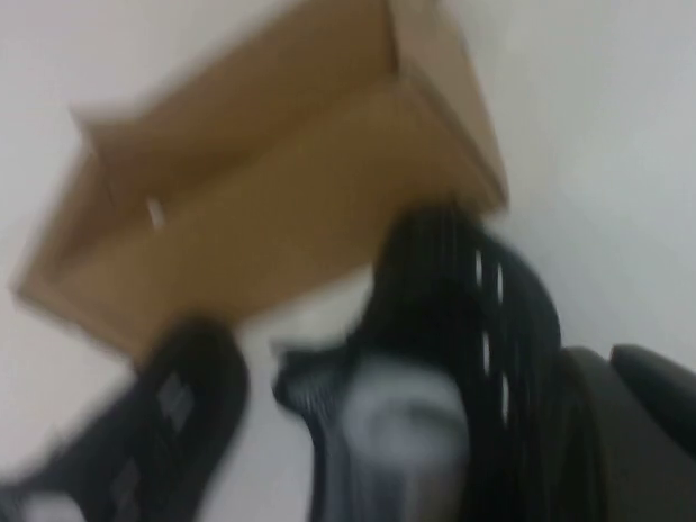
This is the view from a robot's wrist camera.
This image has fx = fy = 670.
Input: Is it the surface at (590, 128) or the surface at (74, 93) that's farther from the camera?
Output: surface at (74, 93)
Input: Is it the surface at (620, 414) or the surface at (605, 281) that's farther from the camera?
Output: surface at (605, 281)
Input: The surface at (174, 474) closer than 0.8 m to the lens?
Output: yep
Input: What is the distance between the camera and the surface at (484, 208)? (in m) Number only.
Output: 0.404
